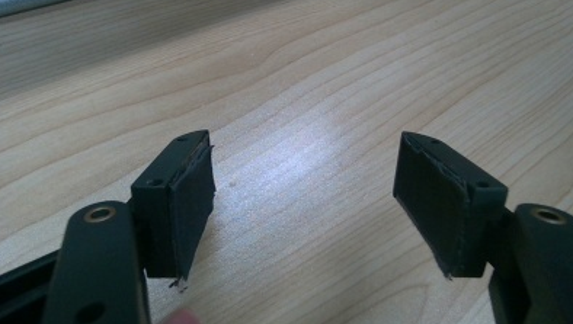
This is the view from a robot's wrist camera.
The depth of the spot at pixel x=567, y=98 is 18.5cm.
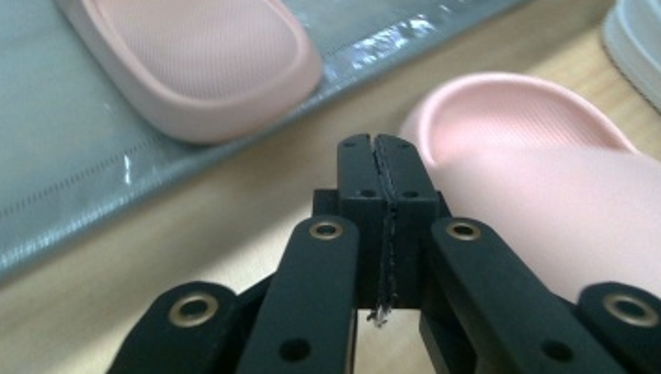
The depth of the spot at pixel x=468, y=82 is 16.3cm.
